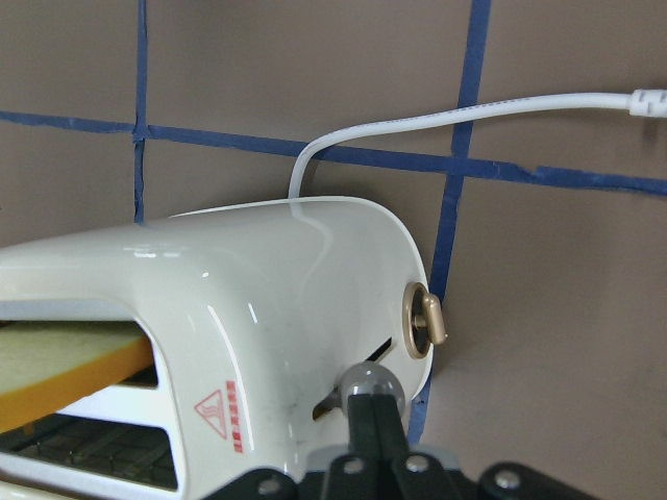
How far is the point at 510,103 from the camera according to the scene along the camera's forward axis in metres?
0.25

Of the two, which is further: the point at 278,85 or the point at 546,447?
the point at 278,85

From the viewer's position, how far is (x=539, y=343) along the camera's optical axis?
26.9 cm

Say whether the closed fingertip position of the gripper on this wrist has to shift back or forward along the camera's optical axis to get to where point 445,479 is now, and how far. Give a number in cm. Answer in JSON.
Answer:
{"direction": "back", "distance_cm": 5.2}

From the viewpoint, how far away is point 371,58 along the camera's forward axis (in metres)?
0.28

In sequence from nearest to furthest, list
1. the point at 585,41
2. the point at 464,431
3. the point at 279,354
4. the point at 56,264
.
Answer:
the point at 279,354 → the point at 56,264 → the point at 585,41 → the point at 464,431

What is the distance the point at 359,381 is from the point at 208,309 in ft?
0.18

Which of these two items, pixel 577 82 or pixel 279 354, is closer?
pixel 279 354

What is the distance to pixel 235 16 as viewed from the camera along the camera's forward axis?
31.9cm

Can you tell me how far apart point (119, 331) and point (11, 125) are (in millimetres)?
342

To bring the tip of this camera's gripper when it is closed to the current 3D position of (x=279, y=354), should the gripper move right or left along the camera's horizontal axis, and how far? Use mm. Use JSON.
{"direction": "left", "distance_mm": 30}

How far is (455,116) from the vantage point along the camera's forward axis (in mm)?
262

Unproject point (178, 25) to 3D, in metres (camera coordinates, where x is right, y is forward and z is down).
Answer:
(-0.110, 0.339, -0.158)

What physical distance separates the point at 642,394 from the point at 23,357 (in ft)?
0.94

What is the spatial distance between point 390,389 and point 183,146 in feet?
0.86

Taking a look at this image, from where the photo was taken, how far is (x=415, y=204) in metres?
0.29

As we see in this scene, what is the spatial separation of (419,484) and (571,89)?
0.21 m

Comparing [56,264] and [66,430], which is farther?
[66,430]

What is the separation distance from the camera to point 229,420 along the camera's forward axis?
0.519ft

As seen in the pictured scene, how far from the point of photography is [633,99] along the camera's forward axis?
0.22 meters

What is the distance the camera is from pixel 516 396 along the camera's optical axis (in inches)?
10.98

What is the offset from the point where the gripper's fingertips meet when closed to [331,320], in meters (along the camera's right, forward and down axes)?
(-0.013, 0.018, -0.032)

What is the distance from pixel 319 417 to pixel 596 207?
178mm

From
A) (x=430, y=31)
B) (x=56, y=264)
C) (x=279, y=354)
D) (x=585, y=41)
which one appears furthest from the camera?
(x=430, y=31)

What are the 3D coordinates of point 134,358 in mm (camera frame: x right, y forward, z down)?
(-79, 191, 43)

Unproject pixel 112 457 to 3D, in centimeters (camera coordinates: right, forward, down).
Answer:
(-10.1, 21.8, 9.4)

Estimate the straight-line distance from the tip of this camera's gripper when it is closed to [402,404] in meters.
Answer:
0.01
